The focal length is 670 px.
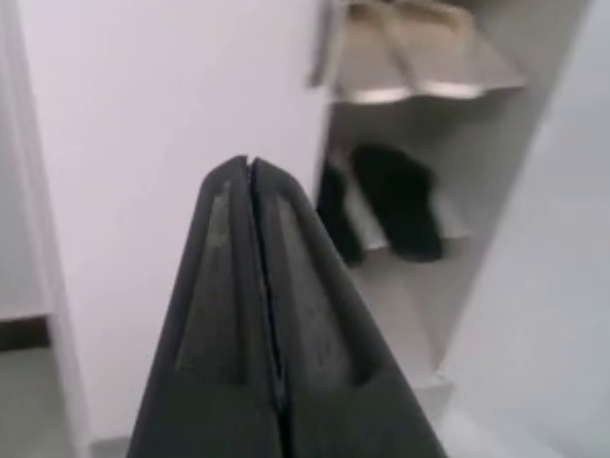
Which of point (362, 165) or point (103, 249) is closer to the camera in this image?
point (103, 249)

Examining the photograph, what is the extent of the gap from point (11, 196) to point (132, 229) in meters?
0.358

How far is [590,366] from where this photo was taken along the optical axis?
0.798 meters

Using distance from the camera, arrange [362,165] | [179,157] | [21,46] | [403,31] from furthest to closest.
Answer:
[362,165]
[403,31]
[179,157]
[21,46]

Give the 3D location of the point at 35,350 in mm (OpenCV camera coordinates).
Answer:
(-440, 200, 1050)

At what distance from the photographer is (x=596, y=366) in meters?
0.792

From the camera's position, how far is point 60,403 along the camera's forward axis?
39.54 inches

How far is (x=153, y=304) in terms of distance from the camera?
26.44 inches

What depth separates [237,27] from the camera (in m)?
0.498

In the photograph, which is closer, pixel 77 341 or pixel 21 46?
pixel 21 46

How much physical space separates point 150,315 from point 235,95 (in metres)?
0.265

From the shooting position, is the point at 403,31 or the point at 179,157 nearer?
the point at 179,157

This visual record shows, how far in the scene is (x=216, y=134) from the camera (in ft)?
1.830

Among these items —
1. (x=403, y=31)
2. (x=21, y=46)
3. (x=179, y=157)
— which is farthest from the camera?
(x=403, y=31)

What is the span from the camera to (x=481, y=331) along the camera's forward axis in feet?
2.830

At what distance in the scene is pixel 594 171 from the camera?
683 mm

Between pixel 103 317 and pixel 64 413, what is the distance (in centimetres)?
42.1

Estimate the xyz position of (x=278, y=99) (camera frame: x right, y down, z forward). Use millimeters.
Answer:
(-24, -106, 555)

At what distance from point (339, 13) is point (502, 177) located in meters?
0.327

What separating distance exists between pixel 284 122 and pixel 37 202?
218 mm

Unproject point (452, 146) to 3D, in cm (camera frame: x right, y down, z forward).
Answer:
(17.7, -10.1, 86.6)

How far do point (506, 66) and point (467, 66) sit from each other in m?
0.050

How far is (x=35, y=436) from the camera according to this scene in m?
0.961
